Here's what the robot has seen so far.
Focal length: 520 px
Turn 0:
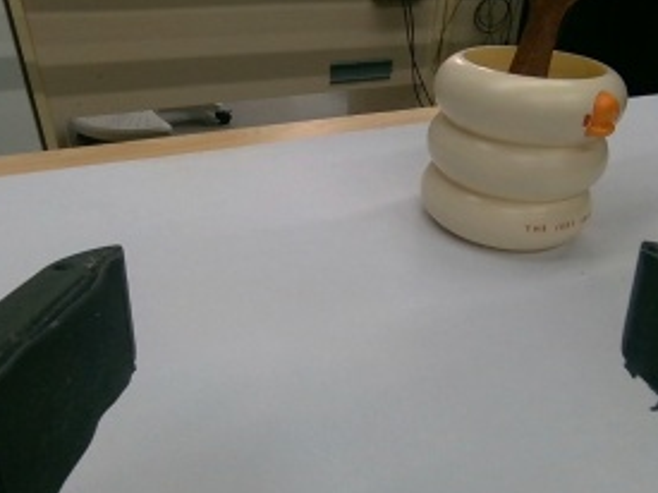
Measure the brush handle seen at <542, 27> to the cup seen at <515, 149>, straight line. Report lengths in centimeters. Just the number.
7.3

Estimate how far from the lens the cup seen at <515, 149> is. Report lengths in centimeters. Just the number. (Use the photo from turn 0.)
27.1

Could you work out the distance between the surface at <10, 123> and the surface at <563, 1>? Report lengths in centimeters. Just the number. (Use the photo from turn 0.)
131.3

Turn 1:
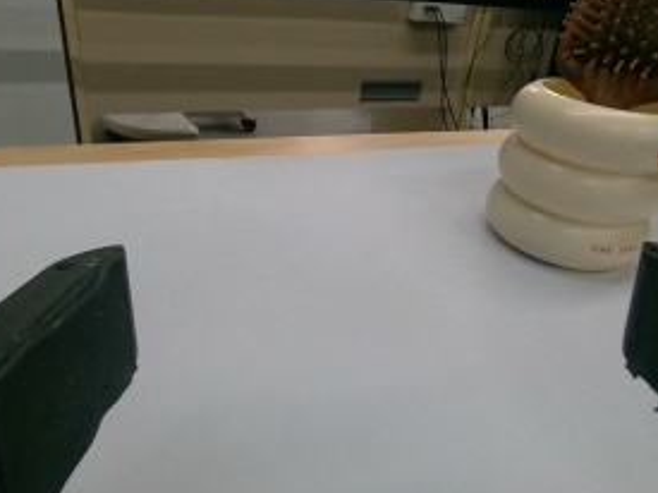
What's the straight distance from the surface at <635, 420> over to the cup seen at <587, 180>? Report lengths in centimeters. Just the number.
13.2

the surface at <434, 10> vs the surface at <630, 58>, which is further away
surface at <434, 10>

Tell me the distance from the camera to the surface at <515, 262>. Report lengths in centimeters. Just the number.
32.3

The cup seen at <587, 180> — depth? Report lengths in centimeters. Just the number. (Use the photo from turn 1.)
29.1

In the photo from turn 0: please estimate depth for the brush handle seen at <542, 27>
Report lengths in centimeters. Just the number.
28.2

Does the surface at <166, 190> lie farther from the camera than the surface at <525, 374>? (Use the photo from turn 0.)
Yep.

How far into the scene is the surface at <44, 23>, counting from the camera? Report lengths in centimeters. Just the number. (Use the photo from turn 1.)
115.6

